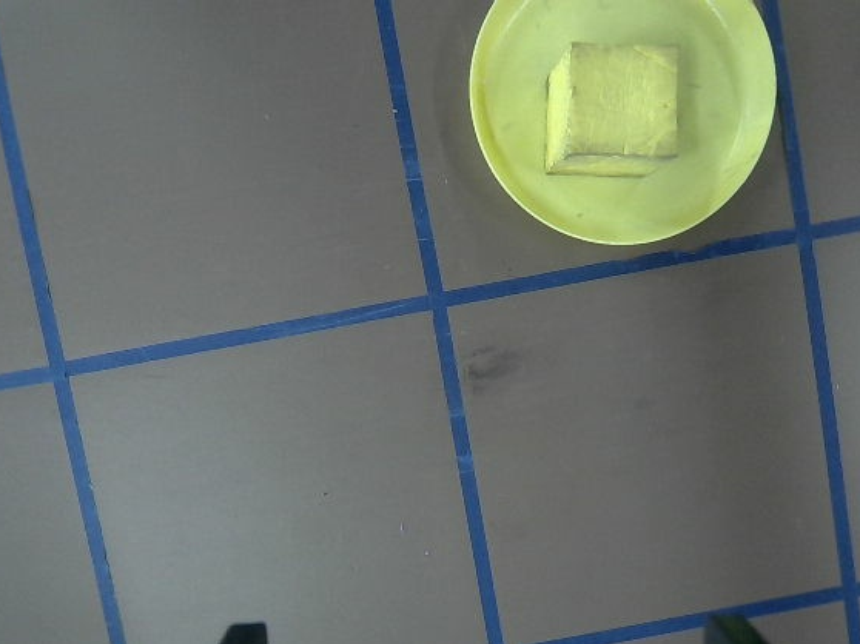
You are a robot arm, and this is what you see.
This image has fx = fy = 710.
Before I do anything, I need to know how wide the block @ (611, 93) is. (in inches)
roughly 2.9 inches
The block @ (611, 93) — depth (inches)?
About 15.3 inches from the camera.
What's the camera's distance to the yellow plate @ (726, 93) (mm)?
444 millimeters or so.
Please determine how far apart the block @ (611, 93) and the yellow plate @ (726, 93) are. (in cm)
That's roughly 10.5 centimeters.
